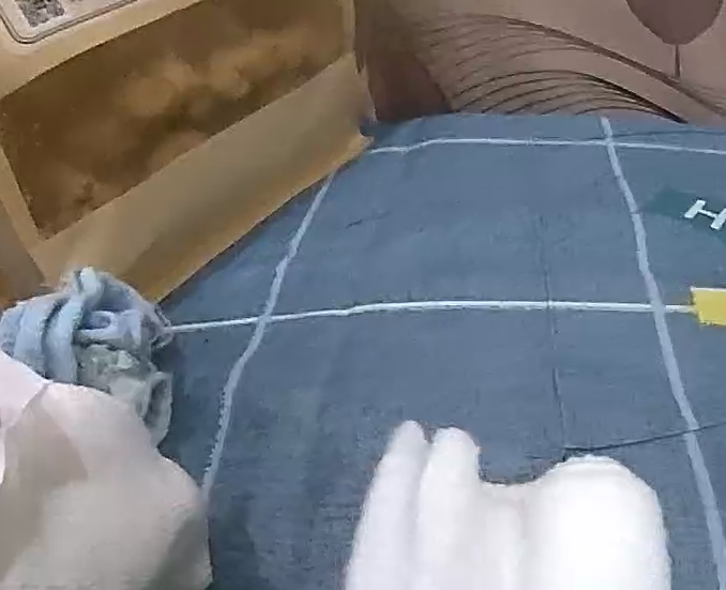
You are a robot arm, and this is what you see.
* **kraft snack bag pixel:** <123, 10>
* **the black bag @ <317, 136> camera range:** black bag not visible
